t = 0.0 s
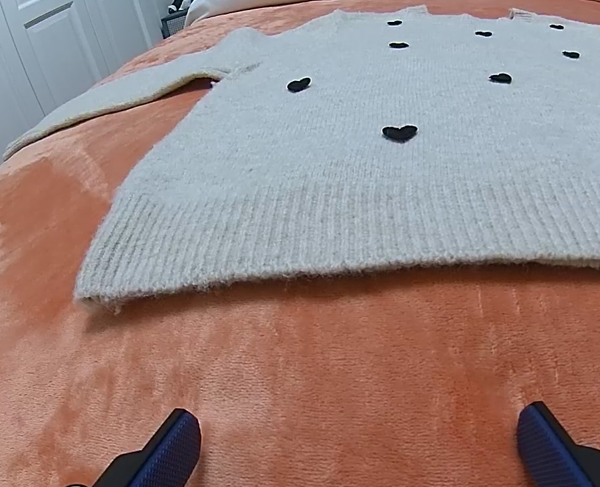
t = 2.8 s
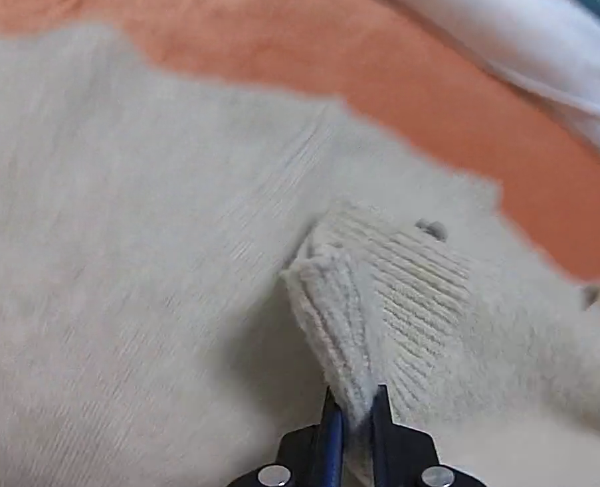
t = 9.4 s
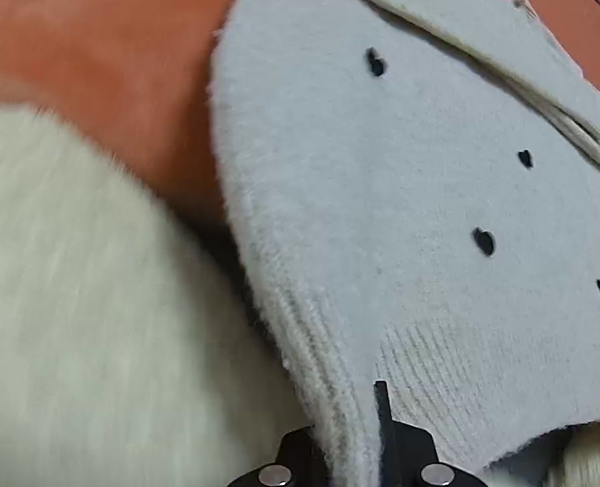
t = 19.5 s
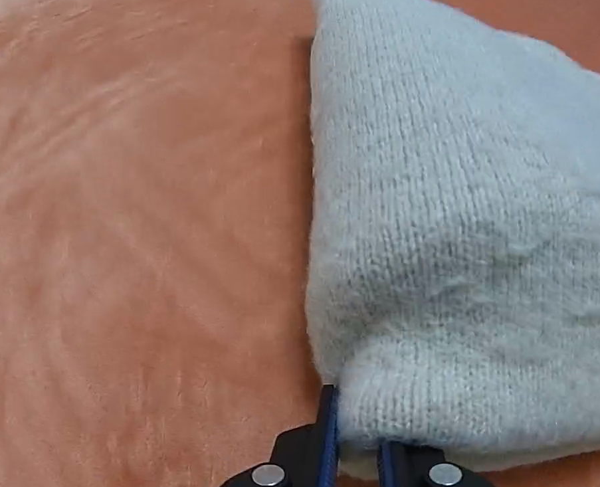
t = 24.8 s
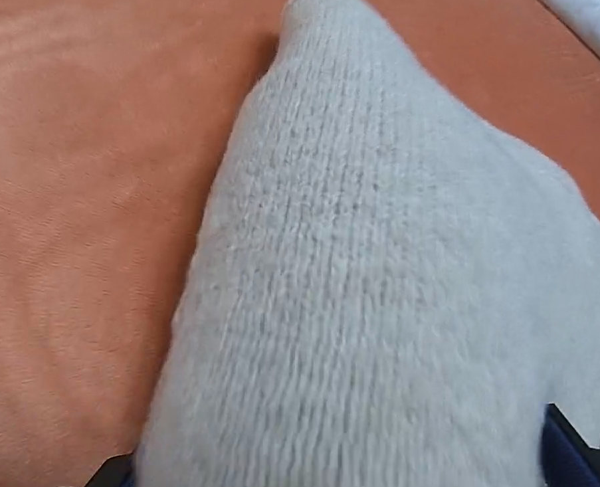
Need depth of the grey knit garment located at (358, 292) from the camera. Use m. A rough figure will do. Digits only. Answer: 0.09
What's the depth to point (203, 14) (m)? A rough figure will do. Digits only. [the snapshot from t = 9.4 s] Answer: 0.22
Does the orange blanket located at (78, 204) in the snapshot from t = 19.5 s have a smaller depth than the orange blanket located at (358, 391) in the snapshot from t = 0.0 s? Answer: nope
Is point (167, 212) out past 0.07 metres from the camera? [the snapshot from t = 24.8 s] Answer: yep
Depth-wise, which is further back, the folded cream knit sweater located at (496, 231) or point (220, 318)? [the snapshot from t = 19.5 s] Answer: point (220, 318)
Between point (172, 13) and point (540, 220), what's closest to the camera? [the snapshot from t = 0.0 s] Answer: point (540, 220)
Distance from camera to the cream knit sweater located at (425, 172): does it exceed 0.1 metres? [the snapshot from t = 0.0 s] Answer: yep
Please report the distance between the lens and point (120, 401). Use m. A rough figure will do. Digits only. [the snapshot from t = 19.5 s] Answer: 0.13
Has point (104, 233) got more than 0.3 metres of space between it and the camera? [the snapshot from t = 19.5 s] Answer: nope
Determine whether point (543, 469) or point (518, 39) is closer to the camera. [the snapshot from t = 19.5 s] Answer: point (543, 469)
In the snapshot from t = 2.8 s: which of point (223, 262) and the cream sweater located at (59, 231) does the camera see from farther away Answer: point (223, 262)
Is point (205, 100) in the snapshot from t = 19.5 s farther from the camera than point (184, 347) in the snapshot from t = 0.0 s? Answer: yep
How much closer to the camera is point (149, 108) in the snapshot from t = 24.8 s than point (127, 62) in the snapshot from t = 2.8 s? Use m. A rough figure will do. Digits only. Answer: 0.05
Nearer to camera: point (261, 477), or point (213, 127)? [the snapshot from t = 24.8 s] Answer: point (261, 477)
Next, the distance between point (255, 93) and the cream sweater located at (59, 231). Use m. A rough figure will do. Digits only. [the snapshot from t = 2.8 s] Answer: 0.13
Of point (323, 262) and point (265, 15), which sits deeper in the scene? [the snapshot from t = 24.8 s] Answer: point (265, 15)
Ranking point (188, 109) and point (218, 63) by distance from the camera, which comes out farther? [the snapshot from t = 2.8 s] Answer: point (218, 63)
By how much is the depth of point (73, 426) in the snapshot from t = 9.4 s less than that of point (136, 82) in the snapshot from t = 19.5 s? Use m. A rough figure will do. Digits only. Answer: 0.11
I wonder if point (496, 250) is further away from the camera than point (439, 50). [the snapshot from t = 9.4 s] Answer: nope
